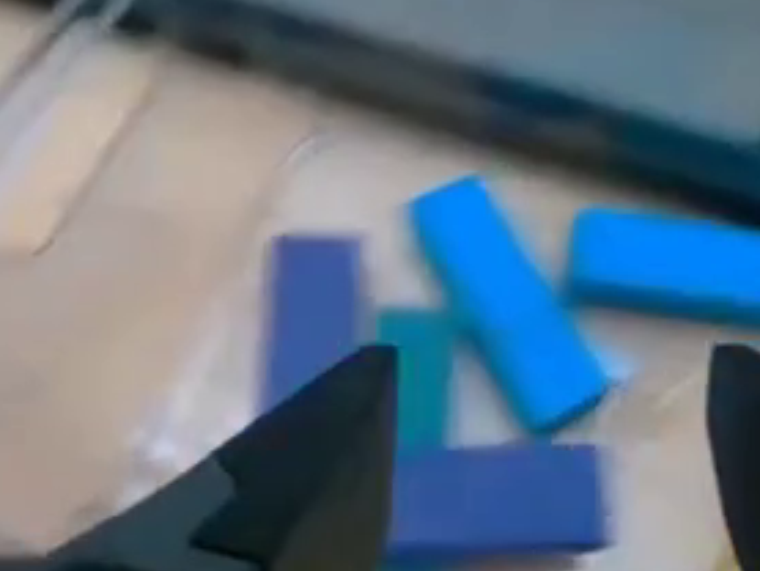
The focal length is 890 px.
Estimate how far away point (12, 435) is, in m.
0.24
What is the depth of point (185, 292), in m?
0.26
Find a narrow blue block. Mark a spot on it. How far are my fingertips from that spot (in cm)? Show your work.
Where the fingertips would meet: at (555, 375), depth ≈ 10.9 cm
Narrow blue block: at (539, 358), depth ≈ 23.8 cm
Forward = object depth − fingertip depth = 23.8 − 10.9 = 12.9 cm
Right of the fingertips ≈ 0.8 cm
Down from the fingertips ≈ 1.7 cm
Distance = √(forward² + right² + down²) = √(12.9² + 0.8² + 1.7²) = 13.0 cm
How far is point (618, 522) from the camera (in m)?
0.24
